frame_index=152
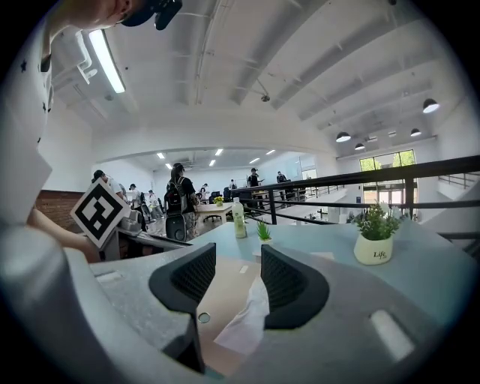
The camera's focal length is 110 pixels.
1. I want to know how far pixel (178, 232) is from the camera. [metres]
~1.49 meters
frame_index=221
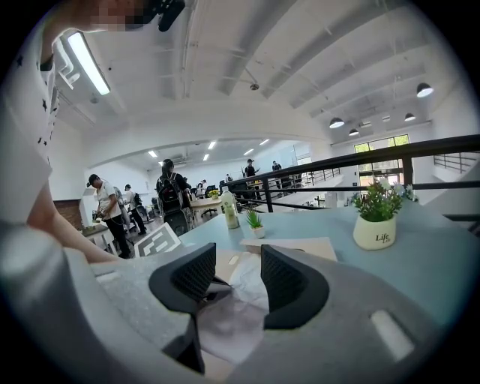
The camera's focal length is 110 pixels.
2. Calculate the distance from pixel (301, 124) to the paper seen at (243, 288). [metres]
~5.66 meters
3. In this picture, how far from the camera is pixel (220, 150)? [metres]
~5.13 meters
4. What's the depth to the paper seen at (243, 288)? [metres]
~0.20 meters
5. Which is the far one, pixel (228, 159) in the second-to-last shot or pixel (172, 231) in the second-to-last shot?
pixel (228, 159) in the second-to-last shot
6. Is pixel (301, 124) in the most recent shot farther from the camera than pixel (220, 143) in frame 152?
yes
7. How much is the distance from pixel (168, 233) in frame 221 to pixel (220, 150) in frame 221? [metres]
~5.39 meters
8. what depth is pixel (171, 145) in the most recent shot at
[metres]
~2.32 meters
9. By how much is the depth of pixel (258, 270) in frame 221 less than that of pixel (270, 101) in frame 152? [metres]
2.82 meters
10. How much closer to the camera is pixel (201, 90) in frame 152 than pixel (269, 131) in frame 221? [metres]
1.32 meters
